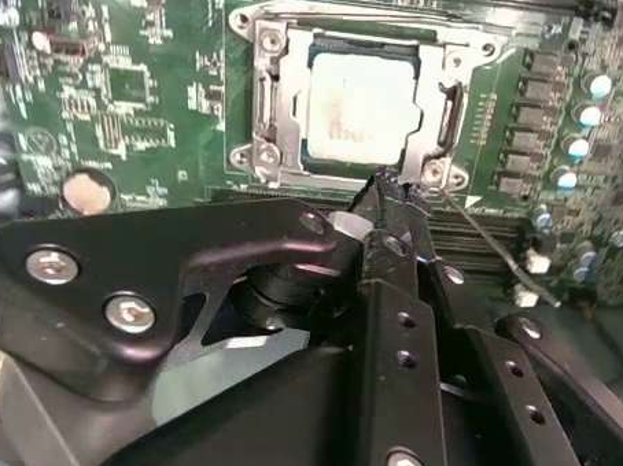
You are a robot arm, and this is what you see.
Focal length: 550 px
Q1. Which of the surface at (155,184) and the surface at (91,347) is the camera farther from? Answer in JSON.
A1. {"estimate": "surface at (155,184)"}

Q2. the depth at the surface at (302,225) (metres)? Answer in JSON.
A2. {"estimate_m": 0.109}

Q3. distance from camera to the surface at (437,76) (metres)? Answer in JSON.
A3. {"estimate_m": 0.203}

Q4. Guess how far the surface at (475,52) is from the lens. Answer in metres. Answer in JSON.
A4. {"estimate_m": 0.203}

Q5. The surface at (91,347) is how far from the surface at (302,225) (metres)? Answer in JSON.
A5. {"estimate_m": 0.052}

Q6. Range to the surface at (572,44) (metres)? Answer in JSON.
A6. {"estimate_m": 0.201}

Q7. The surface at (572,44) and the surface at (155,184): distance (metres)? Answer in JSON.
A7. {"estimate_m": 0.181}

